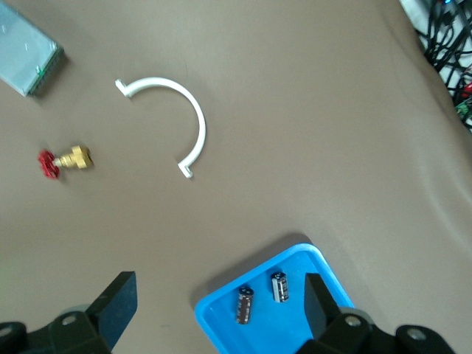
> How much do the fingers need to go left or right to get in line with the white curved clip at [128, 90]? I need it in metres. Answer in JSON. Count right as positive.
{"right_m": -0.173}
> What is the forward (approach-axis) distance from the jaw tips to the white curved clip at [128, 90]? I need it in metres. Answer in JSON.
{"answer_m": 0.328}
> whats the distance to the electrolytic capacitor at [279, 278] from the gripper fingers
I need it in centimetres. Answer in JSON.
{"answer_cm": 39.5}
